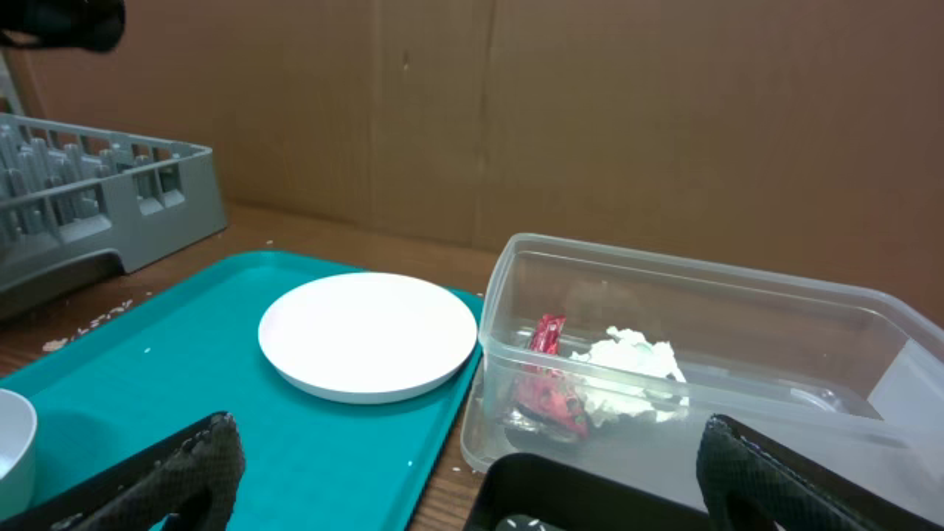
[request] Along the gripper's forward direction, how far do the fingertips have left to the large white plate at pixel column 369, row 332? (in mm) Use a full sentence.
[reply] To be level with the large white plate, the gripper must still advance 296 mm.
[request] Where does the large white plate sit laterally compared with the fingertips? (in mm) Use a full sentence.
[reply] I need to move sideways to line up with the large white plate, and the move is 91 mm to the left.
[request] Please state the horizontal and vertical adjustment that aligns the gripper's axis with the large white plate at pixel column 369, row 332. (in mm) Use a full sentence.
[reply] The in-plane displacement from the gripper axis to the large white plate at pixel column 369, row 332 amounts to 91 mm to the left and 166 mm down.
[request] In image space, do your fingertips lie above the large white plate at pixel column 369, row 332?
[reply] No.
